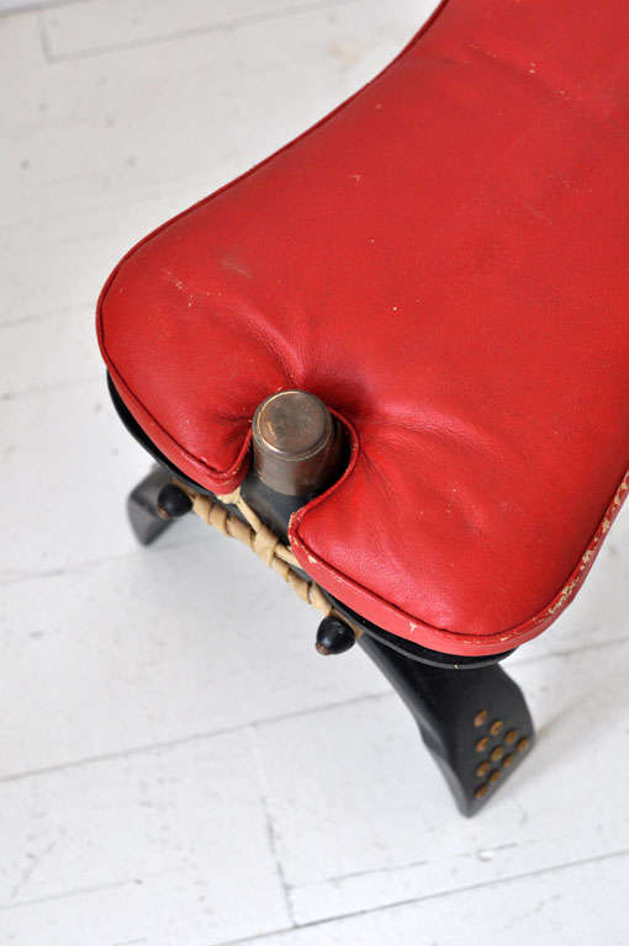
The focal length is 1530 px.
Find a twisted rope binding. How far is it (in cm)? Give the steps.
Position in the image: (257, 541)
Endpoints: (178, 482), (331, 606)
Apparent size = sqrt((331 - 178)**2 + (606 - 482)**2) = 197 px
Physical size ~ 13.6 cm
Distance = focal length * physical size / apparent size = 1530 * 13.6 / 197 = 105.6 cm
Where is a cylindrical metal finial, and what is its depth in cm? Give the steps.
Position in the image: (296, 444)
Endpoints: (284, 391), (306, 494)
Apparent size = sqrt((306 - 284)**2 + (494 - 391)**2) = 105 px
Physical size ~ 6.5 cm
Distance = focal length * physical size / apparent size = 1530 * 6.5 / 105 = 94.7 cm
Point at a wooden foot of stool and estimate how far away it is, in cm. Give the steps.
Position in the image: (461, 719)
Endpoints: (366, 633), (509, 774)
Apparent size = sqrt((509 - 366)**2 + (774 - 633)**2) = 201 px
Physical size ~ 15.1 cm
Distance = focal length * physical size / apparent size = 1530 * 15.1 / 201 = 114.9 cm
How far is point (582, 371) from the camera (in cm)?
99.3
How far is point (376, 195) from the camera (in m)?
1.04
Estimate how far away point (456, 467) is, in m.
0.97
